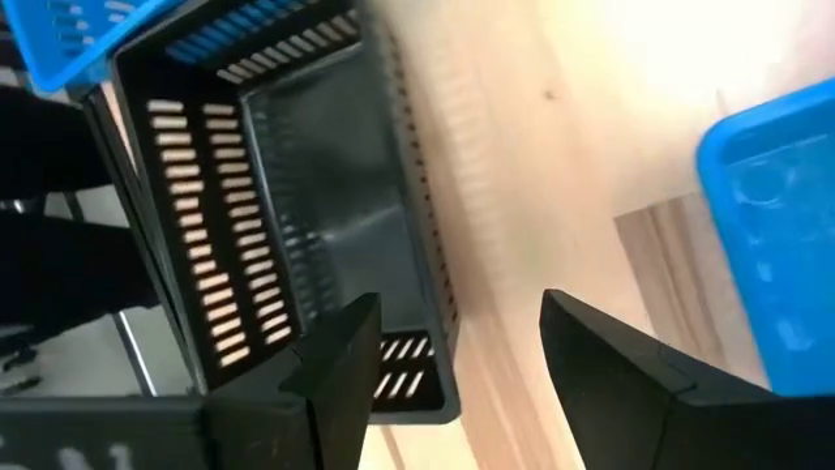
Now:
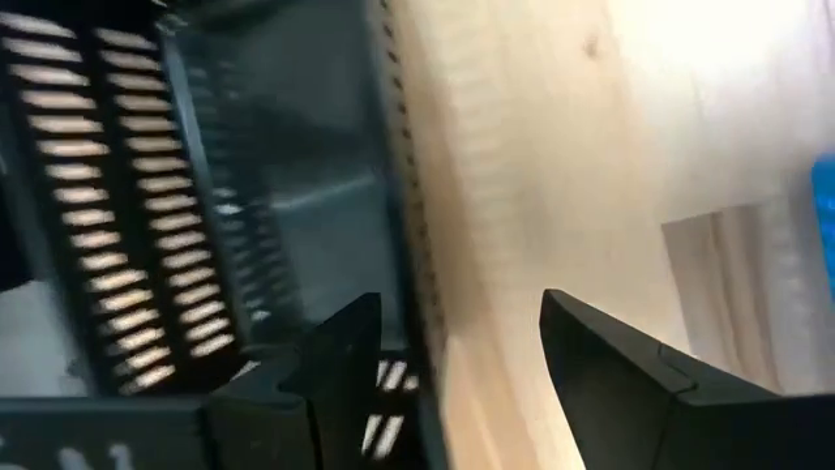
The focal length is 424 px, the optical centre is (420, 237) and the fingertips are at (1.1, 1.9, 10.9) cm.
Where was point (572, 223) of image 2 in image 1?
[546, 223]
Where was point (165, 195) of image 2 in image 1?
[246, 220]
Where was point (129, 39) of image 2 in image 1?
[219, 109]
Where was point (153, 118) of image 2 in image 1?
[234, 163]
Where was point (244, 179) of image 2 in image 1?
[297, 205]
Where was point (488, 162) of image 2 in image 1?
[481, 182]
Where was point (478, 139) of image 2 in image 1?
[472, 164]
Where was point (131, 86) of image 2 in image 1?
[220, 142]
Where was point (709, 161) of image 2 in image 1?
[641, 169]
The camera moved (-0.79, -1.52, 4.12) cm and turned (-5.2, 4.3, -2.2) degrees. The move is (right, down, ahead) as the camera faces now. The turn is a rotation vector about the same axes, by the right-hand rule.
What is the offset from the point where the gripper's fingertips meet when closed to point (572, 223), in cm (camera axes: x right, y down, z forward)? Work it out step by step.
In image 1: (546, 223)
Lens distortion: small
Corrected for the turn = (546, 223) rotated by (5.2, -4.3, 2.2) degrees = (514, 189)
Shift in x = 514 − 572 = -58 px
Pixels from centre = 514 − 420 = 94 px
Depth = (focal length × move right − pixels from centre × move ahead) ÷ shift = (424 × (-0.79) − 94 × 4.12) ÷ (-58) = (-334.96 − 387.28) ÷ (-58) = -722.24 ÷ (-58) = 12.5 cm
Right of the camera = (x − centre x) × depth ÷ focal length = (572 − 420) × 12.5 ÷ 424 = 4.5 cm
Down from the camera = (y − centre y) × depth ÷ focal length = (223 − 237) × 12.5 ÷ 424 = -0.4 cm
From the fingertips = (right, down, depth) − fingertips = (4.5, -0.4, 12.5) − (1.1, 1.9, 10.9) = (3.4, -2.3, 1.6) cm
Is that point where the fingertips would close? no
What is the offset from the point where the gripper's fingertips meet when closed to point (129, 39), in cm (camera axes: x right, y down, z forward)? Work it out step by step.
In image 1: (219, 109)
Lens distortion: small
Corrected for the turn = (219, 109) rotated by (5.2, -4.3, 2.2) degrees = (177, 51)
Shift in x = 177 − 129 = 48 px
Pixels from centre = 177 − 420 = -243 px
Depth = (focal length × move right − pixels from centre × move ahead) ÷ shift = (424 × (-0.79) − (-243) × 4.12) ÷ 48 = (-334.96 − (-1001.16)) ÷ 48 = 666.2 ÷ 48 = 13.9 cm
Right of the camera ≈ -9.7 cm
Down from the camera ≈ -6.6 cm
From the fingertips = (right, down, depth) − fingertips = (-9.7, -6.6, 13.9) − (1.1, 1.9, 10.9) = (-10.8, -8.5, 3.0) cm
Is that point where the fingertips would close? no
